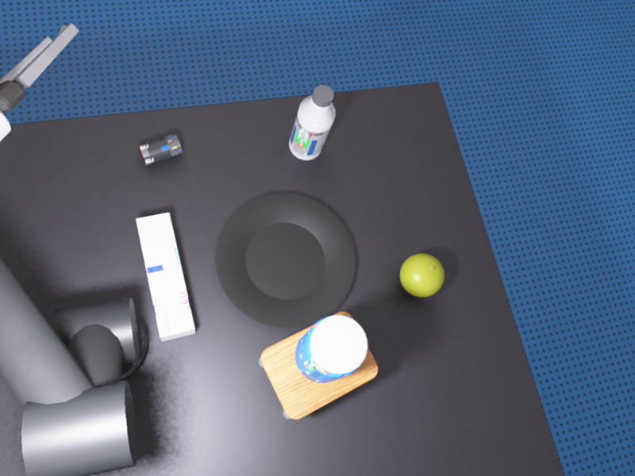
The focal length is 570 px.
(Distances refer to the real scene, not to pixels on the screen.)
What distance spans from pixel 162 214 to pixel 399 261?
0.387m

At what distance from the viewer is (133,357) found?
71.3cm

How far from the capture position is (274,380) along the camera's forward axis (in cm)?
77.2

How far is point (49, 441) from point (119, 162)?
50.1cm

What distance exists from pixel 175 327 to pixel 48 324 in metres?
0.228

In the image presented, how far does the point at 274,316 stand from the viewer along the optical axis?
2.850ft

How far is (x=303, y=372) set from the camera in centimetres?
75.9

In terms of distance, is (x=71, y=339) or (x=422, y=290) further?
(x=422, y=290)

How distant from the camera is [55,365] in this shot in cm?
56.5

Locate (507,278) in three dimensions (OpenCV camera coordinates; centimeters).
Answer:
(60.0, 12.9, 180.6)

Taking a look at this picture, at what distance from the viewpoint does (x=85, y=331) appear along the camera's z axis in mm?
682

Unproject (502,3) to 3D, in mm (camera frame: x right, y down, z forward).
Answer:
(702, -888, 2167)

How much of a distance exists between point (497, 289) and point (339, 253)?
0.279 m

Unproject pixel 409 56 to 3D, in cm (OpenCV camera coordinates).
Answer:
(32.4, -63.6, 200.8)

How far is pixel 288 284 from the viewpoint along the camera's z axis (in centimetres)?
89.8

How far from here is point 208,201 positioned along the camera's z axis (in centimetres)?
92.1

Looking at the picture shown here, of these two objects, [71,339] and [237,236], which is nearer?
[71,339]

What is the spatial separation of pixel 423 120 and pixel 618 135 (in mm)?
1370

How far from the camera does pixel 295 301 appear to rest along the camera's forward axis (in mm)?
890

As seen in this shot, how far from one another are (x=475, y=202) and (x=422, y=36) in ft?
4.030

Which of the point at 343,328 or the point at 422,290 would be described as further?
the point at 422,290
